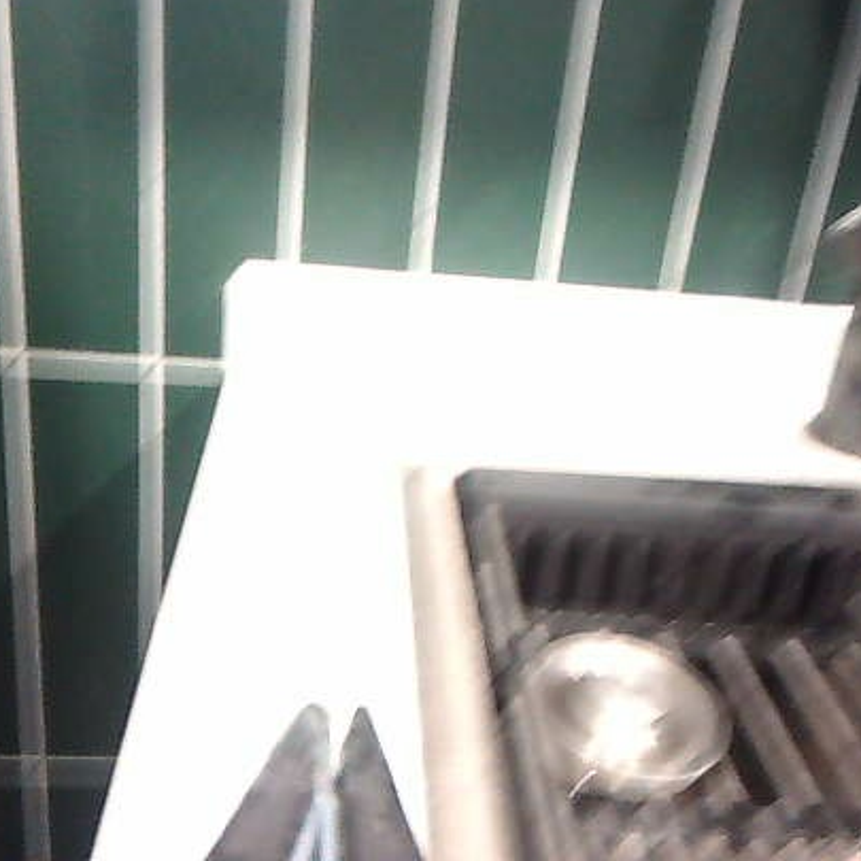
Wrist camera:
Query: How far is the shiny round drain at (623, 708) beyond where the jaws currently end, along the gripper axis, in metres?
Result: 0.215 metres
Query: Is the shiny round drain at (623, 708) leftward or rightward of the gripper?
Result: right
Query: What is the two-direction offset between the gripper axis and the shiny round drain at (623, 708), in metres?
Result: 0.087 metres right and 0.243 metres down
